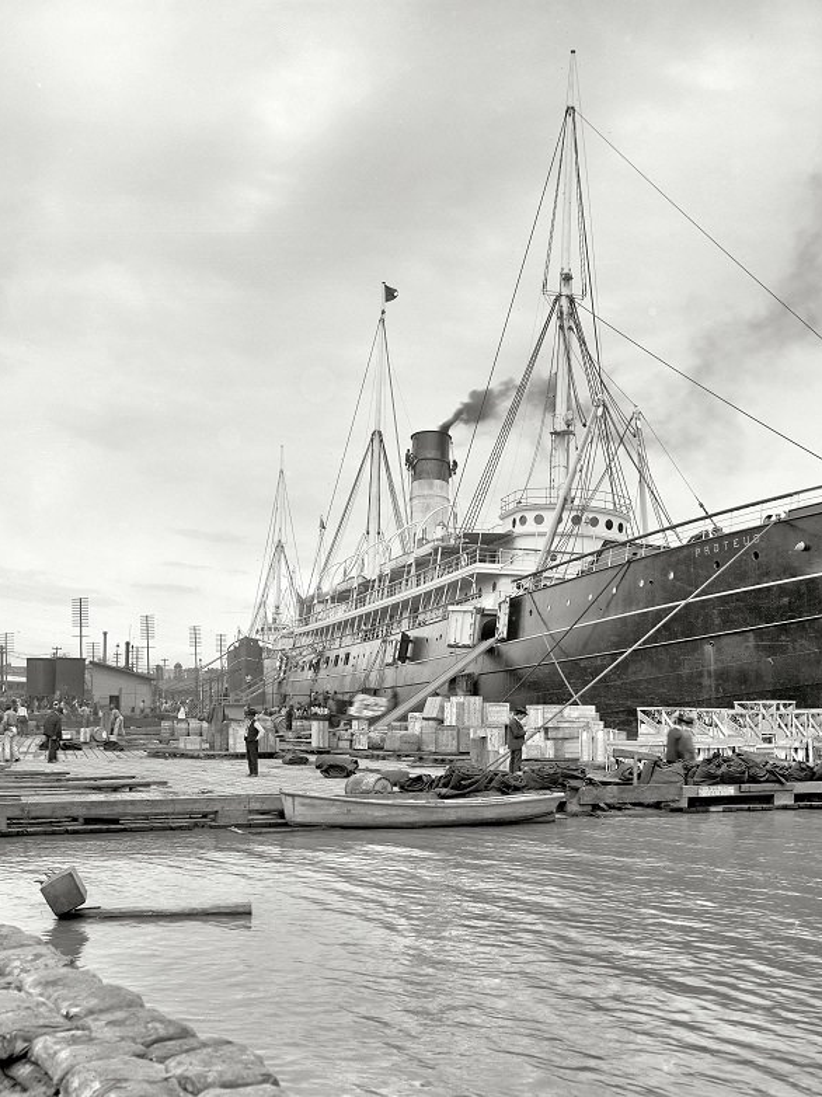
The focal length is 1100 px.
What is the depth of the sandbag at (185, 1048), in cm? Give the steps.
Edge pixels: (149, 1058), (226, 1038)
Actual size ~ 33.3 cm
Size in the image = sqrt((226 - 149)**2 + (1058 - 1038)**2) = 80 px
Depth = focal length * actual size / size in the image = 1100 * 33.3 / 80 = 457.9 cm
